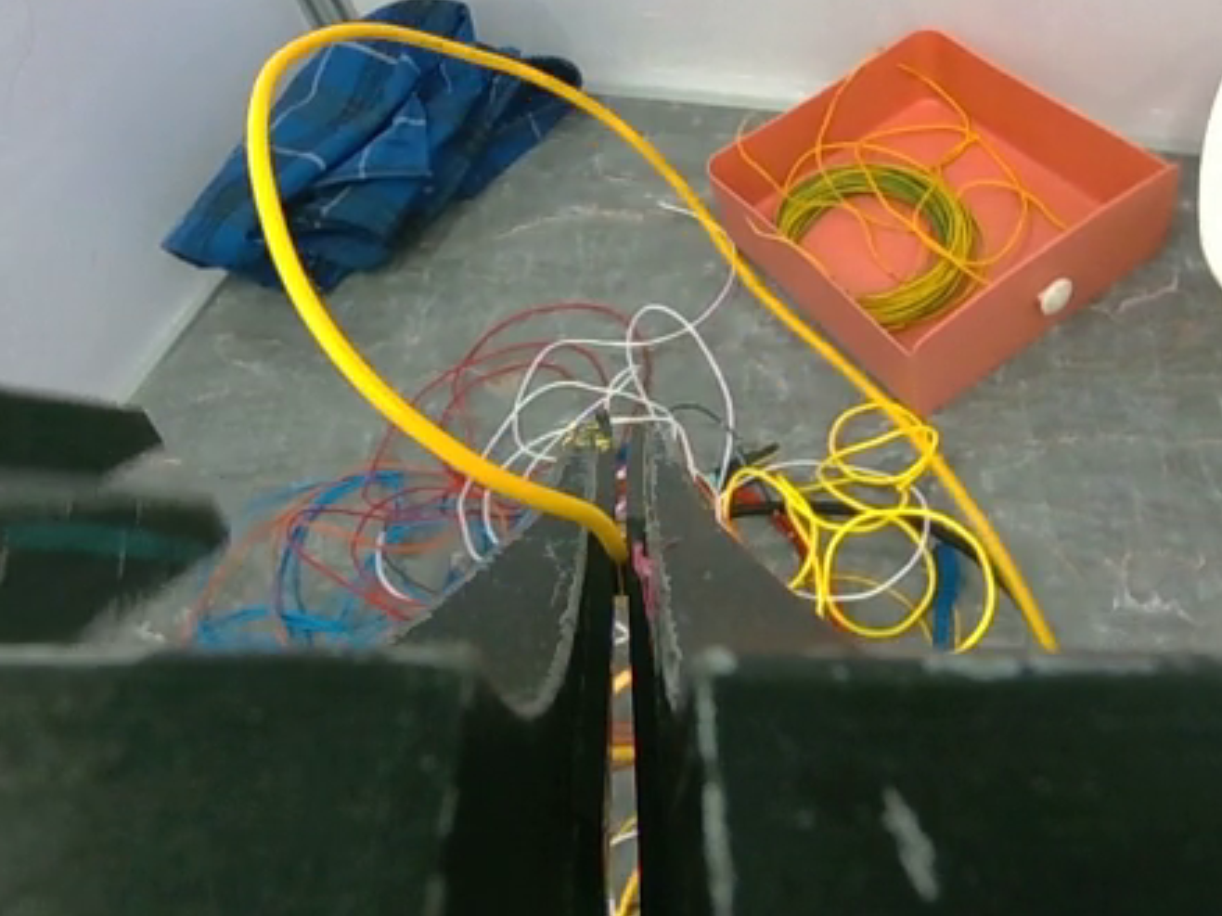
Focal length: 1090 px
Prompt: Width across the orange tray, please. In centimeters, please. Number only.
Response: 19.6

